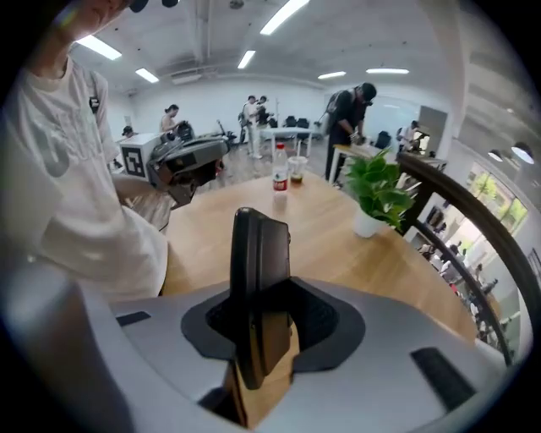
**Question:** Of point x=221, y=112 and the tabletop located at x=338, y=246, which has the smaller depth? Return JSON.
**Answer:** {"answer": "tabletop located at x=338, y=246"}

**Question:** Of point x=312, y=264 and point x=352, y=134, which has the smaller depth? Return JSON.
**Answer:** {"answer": "point x=312, y=264"}

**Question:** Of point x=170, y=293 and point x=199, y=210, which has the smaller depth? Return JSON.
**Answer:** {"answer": "point x=170, y=293"}

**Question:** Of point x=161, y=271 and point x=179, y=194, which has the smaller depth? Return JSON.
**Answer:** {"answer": "point x=179, y=194"}

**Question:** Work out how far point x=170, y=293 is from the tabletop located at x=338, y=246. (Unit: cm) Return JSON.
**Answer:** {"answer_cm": 49.4}

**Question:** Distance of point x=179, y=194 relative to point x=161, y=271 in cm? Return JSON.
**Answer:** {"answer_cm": 24.7}

